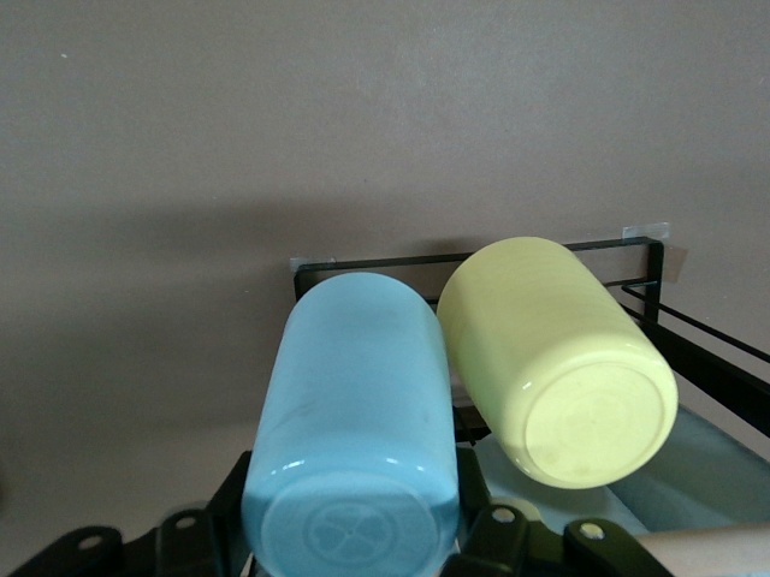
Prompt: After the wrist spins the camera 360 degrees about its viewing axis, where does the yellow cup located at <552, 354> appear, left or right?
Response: right

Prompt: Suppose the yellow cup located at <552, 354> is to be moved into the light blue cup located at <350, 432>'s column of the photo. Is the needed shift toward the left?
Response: yes

